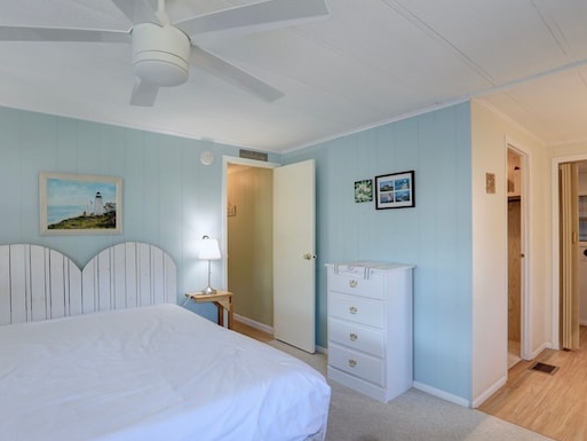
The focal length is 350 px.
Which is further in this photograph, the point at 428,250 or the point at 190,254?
the point at 190,254

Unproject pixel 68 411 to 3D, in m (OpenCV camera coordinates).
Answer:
(-0.85, 0.72, 1.28)

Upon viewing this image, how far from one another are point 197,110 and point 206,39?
153 cm

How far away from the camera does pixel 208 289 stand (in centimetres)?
360

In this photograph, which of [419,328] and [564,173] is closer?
[419,328]

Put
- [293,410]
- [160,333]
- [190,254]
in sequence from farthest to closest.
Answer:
1. [190,254]
2. [160,333]
3. [293,410]

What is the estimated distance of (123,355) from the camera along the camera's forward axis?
1.88 meters

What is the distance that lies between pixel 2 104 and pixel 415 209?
345cm

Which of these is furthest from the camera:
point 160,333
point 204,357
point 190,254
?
point 190,254

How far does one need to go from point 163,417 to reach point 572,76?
10.1 ft

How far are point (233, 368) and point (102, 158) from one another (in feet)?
8.03

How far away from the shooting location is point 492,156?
2.92 m

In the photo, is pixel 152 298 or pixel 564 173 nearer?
pixel 152 298

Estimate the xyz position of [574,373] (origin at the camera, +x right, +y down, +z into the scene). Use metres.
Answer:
(2.63, 1.44, 3.24)

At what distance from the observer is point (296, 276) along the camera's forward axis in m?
3.96

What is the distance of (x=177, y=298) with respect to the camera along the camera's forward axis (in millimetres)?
3499

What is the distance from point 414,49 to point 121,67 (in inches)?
69.3

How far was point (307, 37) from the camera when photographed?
6.05 ft

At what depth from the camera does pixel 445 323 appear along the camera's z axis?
9.13 feet

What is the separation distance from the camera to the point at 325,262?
387cm

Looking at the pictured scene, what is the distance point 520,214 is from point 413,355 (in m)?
2.28

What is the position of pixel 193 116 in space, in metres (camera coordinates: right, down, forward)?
(-0.88, -0.92, 3.07)

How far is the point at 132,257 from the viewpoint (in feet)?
10.5
